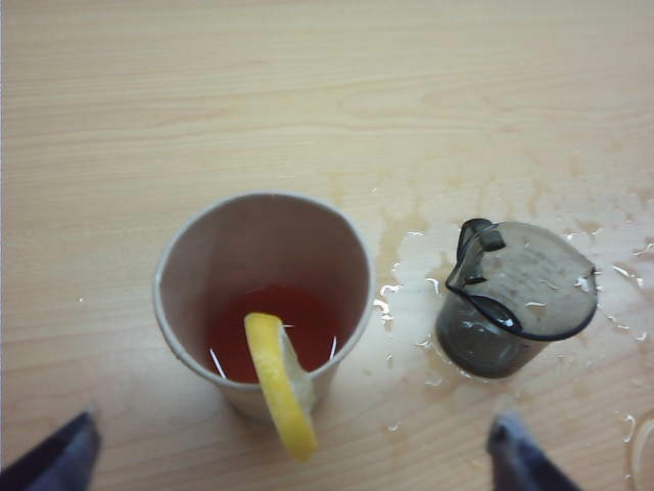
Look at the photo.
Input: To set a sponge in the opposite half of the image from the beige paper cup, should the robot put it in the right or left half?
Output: right
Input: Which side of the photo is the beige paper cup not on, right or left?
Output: right
